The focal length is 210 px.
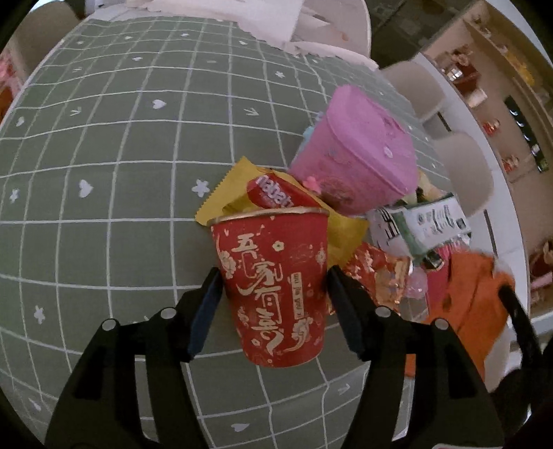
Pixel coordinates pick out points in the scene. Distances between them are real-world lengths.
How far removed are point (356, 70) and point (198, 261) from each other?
53.2 centimetres

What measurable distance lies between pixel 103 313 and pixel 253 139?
0.193 m

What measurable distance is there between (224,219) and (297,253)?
1.45 inches

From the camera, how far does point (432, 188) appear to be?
28.8 cm

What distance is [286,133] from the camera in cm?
21.1

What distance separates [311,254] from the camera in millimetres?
99

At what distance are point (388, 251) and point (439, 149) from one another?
2.894ft

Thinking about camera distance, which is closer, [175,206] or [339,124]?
[339,124]

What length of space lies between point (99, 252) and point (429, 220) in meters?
0.313

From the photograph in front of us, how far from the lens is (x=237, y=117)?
19.2 cm

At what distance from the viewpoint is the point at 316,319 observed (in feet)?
0.333

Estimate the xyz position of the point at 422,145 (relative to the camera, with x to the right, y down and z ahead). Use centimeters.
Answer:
(35.2, -18.8, 39.9)

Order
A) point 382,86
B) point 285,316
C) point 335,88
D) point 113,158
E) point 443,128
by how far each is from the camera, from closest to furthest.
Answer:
point 285,316, point 113,158, point 335,88, point 382,86, point 443,128

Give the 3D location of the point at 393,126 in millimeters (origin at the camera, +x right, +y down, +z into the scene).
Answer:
(86, -71, 128)

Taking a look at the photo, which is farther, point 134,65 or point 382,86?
point 382,86

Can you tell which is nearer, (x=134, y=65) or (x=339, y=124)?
(x=339, y=124)

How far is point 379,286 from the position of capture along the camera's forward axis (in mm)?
166

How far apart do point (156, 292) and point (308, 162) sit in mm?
136

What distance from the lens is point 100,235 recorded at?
0.371 ft

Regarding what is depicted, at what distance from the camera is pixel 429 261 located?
220 mm

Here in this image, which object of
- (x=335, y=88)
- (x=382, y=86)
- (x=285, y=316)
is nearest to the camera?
(x=285, y=316)

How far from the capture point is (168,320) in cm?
6.8

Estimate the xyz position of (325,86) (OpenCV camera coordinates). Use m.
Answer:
(0.079, -0.222, 0.286)
